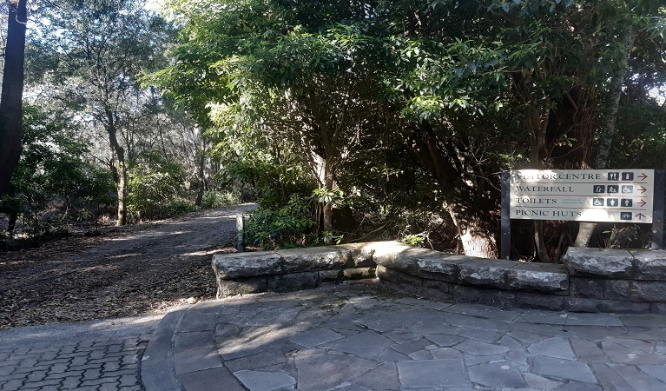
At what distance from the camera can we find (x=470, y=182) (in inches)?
309

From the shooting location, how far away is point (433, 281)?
534 cm

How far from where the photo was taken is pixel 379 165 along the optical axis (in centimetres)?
797

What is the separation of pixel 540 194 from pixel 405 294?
6.14 ft

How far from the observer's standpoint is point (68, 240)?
552 inches

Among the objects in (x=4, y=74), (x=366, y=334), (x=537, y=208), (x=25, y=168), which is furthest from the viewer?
(x=25, y=168)

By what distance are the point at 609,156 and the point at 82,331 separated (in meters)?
7.37

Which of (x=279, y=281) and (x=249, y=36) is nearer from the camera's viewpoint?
(x=279, y=281)

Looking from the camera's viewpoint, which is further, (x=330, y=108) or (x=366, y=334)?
(x=330, y=108)

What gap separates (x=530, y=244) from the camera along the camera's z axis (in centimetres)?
801

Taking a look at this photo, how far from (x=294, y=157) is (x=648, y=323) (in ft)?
16.5

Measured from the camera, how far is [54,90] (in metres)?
17.0

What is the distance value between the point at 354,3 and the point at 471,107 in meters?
2.71

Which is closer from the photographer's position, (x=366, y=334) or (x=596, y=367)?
(x=596, y=367)

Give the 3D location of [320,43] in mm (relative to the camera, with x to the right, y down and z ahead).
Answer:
(-145, -1805, 5734)

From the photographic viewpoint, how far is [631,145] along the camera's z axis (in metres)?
7.15

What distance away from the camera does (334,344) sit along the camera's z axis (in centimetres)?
407

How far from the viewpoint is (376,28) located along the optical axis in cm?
642

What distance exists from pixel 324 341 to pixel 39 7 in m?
13.7

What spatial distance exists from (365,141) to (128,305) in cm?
418

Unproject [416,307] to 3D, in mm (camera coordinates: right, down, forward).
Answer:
(873, 1169, 5043)

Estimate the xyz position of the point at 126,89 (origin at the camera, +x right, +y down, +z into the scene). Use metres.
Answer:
(-7.83, -4.03, 18.23)

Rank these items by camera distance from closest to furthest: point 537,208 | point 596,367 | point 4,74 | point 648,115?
1. point 596,367
2. point 537,208
3. point 648,115
4. point 4,74
